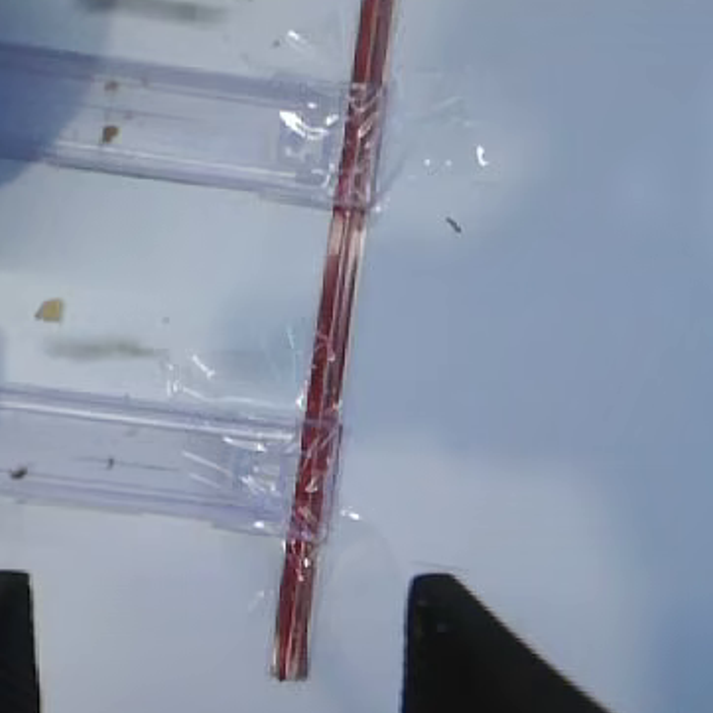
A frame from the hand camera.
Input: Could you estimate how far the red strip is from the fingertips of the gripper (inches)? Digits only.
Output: 7.5
